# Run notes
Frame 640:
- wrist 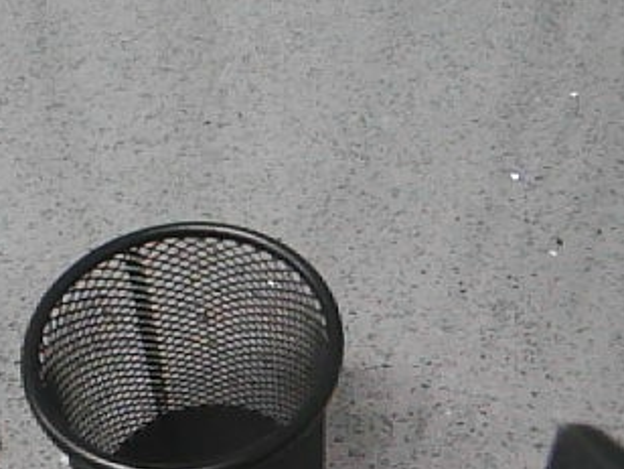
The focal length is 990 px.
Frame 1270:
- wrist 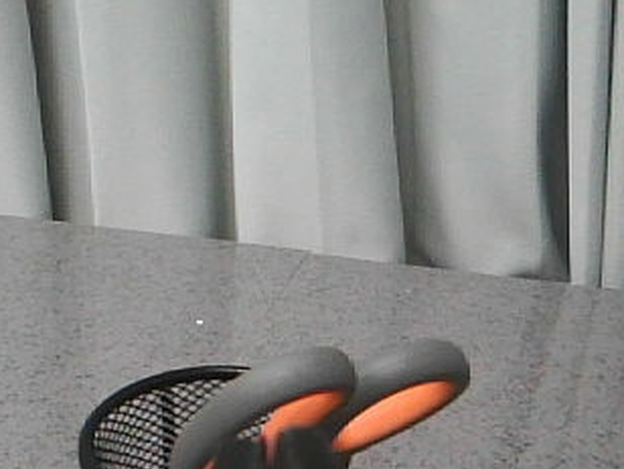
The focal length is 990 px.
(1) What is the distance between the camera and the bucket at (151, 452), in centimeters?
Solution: 33.6 centimetres.
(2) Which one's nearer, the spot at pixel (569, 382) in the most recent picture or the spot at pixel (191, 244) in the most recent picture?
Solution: The spot at pixel (569, 382) in the most recent picture.
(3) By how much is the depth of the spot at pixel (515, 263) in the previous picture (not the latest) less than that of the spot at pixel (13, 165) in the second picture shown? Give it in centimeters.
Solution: 34.7 centimetres.
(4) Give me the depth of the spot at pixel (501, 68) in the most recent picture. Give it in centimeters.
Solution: 69.7 centimetres.
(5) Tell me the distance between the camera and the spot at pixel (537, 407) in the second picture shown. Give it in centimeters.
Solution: 53.4 centimetres.
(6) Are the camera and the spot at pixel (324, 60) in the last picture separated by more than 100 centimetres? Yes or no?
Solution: No.
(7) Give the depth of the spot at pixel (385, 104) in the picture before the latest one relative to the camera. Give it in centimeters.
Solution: 49.9 centimetres.
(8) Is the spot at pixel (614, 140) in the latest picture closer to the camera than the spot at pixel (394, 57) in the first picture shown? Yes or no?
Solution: No.
